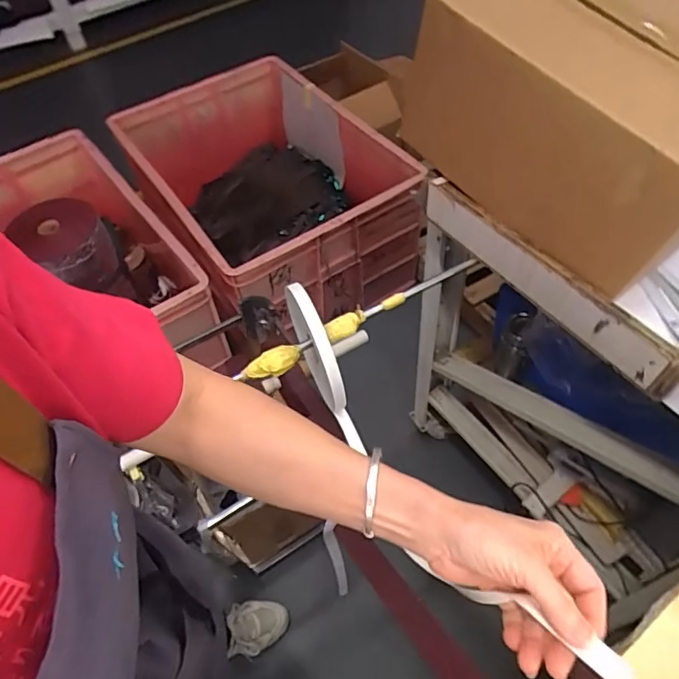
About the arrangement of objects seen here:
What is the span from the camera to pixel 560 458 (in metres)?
1.048

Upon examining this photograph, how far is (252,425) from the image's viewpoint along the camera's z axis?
0.358 m

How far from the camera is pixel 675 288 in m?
0.611

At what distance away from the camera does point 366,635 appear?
1.131 m

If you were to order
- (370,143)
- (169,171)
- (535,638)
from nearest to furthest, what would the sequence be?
(535,638) < (370,143) < (169,171)

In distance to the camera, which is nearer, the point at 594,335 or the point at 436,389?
the point at 594,335

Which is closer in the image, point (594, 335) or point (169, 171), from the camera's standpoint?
point (594, 335)

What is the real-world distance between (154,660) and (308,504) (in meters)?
0.211

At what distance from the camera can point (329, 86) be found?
1927mm

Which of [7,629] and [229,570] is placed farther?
[229,570]

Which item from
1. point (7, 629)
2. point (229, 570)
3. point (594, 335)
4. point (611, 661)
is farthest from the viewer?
point (229, 570)

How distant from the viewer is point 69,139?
1.577 m

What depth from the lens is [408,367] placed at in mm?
1589

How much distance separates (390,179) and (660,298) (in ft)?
3.616

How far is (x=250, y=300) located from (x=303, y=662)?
2.618ft

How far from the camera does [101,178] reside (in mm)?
1624

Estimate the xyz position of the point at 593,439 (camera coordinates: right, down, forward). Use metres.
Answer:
(0.392, 0.154, 0.808)

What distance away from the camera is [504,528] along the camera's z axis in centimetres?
32.5

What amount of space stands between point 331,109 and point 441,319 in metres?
0.946

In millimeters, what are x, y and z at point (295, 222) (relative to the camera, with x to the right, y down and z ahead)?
(-148, -392, 1746)

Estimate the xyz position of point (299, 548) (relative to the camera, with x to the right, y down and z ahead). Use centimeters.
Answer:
(-9.6, 49.8, 124.7)

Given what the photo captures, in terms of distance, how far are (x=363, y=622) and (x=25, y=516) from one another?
42.02 inches

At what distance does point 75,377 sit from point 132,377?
0.145ft
